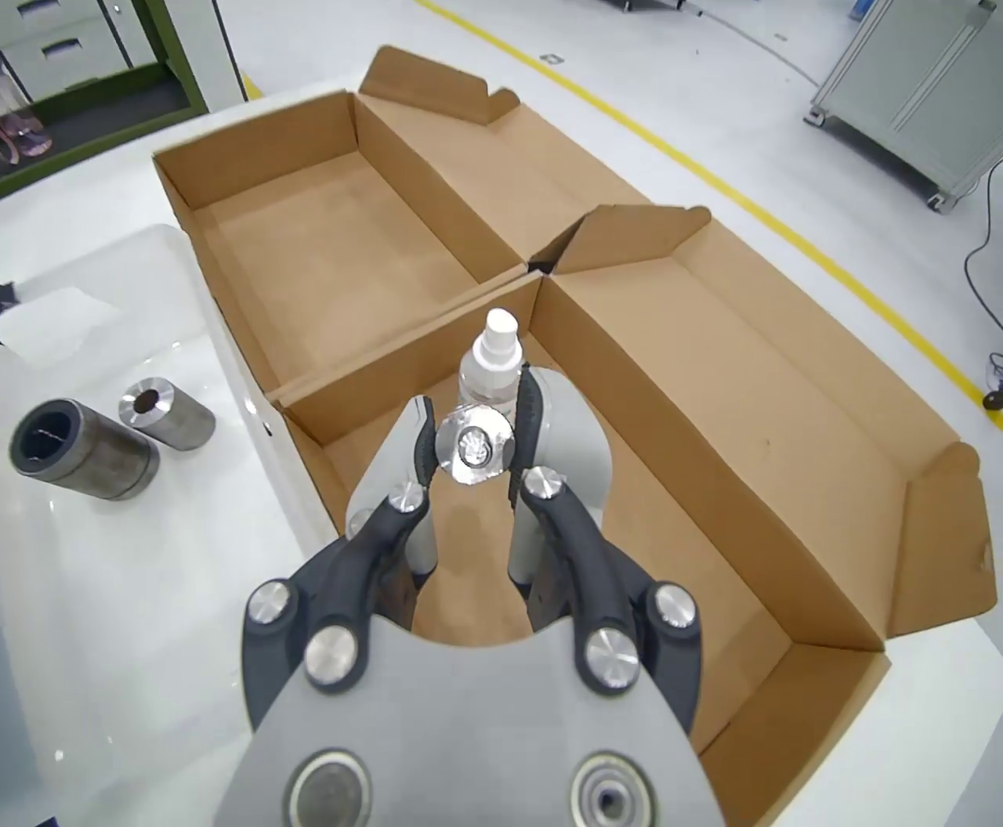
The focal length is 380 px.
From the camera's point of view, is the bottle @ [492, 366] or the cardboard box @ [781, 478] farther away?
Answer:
cardboard box
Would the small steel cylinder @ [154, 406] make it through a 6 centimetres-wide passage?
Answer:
yes
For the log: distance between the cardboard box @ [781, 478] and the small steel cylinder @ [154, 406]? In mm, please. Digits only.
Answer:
433
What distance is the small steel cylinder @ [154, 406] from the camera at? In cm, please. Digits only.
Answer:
25.6
